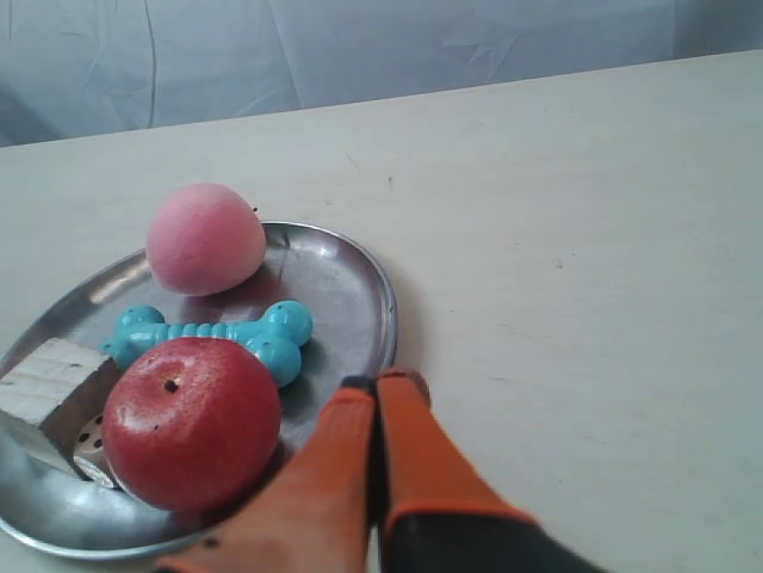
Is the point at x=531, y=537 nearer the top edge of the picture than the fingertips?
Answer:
No.
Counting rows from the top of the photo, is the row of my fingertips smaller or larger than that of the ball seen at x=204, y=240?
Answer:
Larger.
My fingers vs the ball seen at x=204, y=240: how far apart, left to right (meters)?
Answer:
0.108 m left.
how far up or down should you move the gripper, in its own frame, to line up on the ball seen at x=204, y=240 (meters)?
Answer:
0.046 m down.
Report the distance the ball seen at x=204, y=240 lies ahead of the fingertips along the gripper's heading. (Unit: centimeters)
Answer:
25.6 cm.
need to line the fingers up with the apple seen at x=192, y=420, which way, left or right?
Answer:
Left.
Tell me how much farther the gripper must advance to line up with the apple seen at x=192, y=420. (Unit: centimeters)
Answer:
10.5 cm.
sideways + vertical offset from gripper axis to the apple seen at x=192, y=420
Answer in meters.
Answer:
0.075 m left, 0.074 m down.
